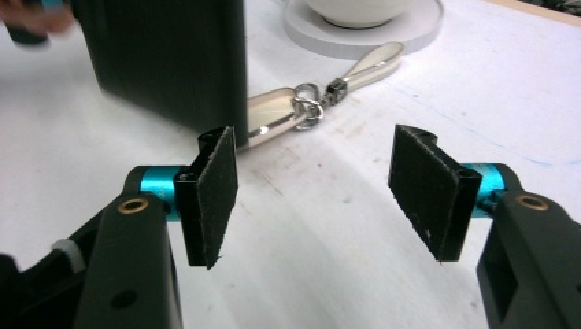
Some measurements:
depth reading for pixel (143, 196) (millimeters):
76
camera depth of pixel (97, 203) (millimeters):
192
estimated depth of pixel (470, 135) (millimeters):
208
pixel (184, 173) z distance from camera (millimeters):
82
depth to pixel (406, 230) (millimeters):
165
